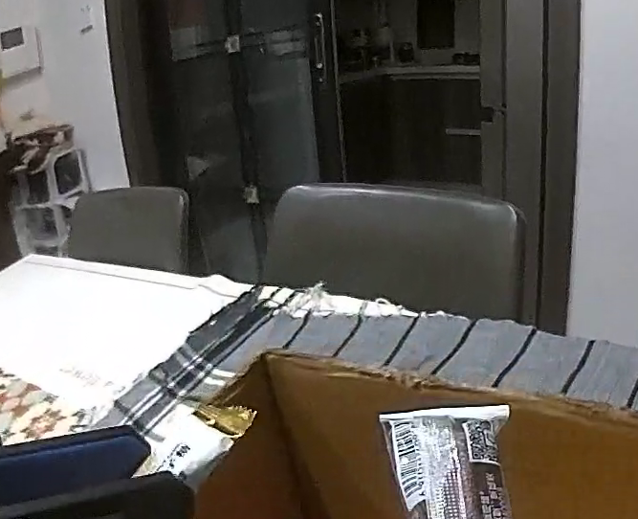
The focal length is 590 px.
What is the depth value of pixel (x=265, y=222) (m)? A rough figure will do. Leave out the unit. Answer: 2.0
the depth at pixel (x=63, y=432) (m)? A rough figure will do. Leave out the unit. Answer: 0.6
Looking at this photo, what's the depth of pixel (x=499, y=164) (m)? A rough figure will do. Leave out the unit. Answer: 1.6
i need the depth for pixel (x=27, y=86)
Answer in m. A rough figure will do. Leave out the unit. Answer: 2.2
